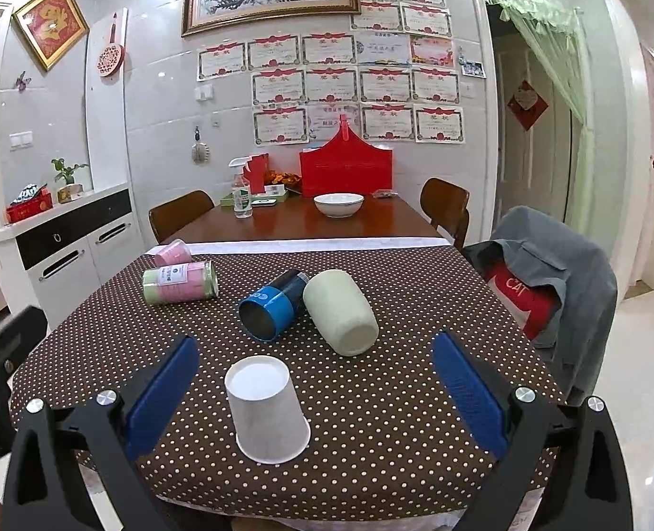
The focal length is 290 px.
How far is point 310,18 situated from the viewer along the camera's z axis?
42.87 inches

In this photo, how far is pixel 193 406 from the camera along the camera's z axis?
27.9 cm

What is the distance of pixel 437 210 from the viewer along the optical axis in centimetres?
115.2

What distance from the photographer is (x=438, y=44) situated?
112.0 cm

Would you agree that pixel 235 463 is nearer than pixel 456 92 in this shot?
Yes

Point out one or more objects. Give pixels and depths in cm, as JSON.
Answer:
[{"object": "white paper cup", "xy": [269, 413], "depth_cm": 20.5}, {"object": "pink cup", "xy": [172, 252], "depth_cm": 58.5}, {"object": "brown dotted tablecloth", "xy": [409, 411], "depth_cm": 27.3}, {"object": "white cabinet", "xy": [67, 240], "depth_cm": 97.2}, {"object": "pink-and-green jar", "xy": [181, 282], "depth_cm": 45.5}, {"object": "blue can", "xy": [274, 304], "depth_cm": 37.2}]

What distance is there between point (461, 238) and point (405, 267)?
57.1cm

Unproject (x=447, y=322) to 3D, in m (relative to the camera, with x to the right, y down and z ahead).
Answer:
(0.180, 0.086, 0.407)

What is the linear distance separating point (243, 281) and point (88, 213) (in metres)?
1.223

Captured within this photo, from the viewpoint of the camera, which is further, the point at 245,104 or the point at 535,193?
the point at 535,193

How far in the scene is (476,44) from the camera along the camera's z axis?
1094 mm

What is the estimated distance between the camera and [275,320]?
365 millimetres

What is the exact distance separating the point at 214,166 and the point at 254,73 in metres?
0.546

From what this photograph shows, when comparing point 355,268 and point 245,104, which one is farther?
point 245,104

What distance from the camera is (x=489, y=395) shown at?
0.238 feet

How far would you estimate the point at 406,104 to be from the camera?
4.195ft

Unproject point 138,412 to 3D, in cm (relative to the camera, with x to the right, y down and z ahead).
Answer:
(-5.6, 4.5, 6.6)

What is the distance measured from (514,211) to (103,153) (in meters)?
2.124
